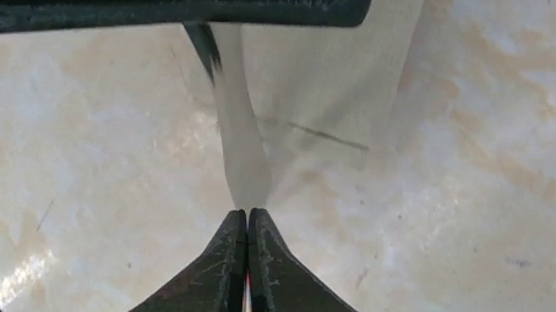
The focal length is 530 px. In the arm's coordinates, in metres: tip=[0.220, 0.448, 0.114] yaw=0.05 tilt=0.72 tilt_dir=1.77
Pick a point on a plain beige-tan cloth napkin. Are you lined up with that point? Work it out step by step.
Plain beige-tan cloth napkin: pixel (325, 72)
Spot straight below the gripper: (279, 156)
Gap right in the picture ≈ 0.020 m
Gap up in the picture ≈ 0.039 m
Picture right, in the arm's axes = (cos(yaw), sin(yaw)) = (cos(0.05), sin(0.05)) = (0.999, 0.050)
Picture up, in the arm's axes = (-sin(yaw), cos(yaw)) = (-0.050, 0.999)
Move = gap right × picture right + gap up × picture up = 0.020 × (0.999, 0.050) + 0.039 × (-0.050, 0.999) = (0.018, 0.040) m
Target = tip + move = (0.220, 0.448) + (0.018, 0.040) = (0.238, 0.488) m
Length of the move = √(0.018² + 0.040²) = 0.044 m
Lined up (within 0.02 m)? 0.044 ≥ 0.02, so no
